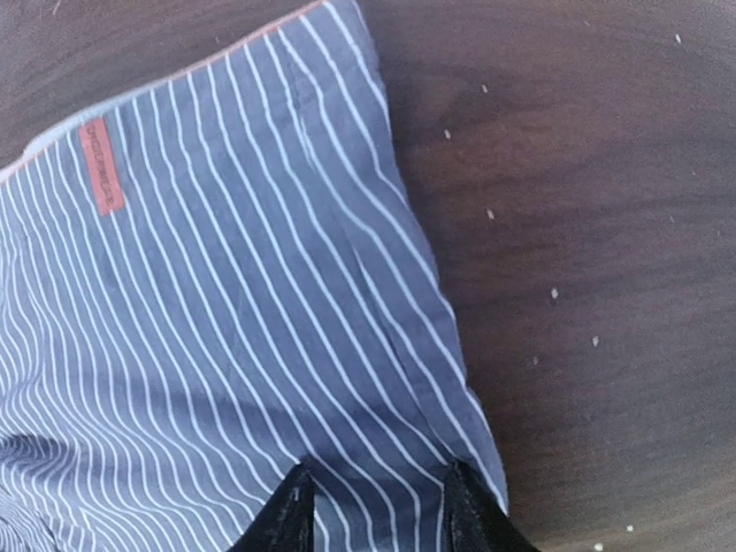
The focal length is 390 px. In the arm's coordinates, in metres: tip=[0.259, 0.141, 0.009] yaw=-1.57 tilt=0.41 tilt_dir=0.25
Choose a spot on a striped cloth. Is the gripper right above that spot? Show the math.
Striped cloth: pixel (213, 332)
Spot straight below the gripper: (379, 481)
Offset right in the picture ≈ -0.042 m
Offset up in the picture ≈ 0.040 m
Picture right, in the arm's axes = (cos(yaw), sin(yaw)) = (cos(-1.57), sin(-1.57)) = (0.001, -1.000)
Picture up, in the arm's axes = (-sin(yaw), cos(yaw)) = (1.000, 0.001)
Move = offset right × picture right + offset up × picture up = -0.042 × (0.001, -1.000) + 0.040 × (1.000, 0.001) = (0.040, 0.042) m
Target = tip + move = (0.259, 0.141) + (0.040, 0.042) = (0.299, 0.183) m
Length of the move = √(0.040² + 0.042²) = 0.058 m
Lined up (within 0.02 m)? 0.058 ≥ 0.02, so no
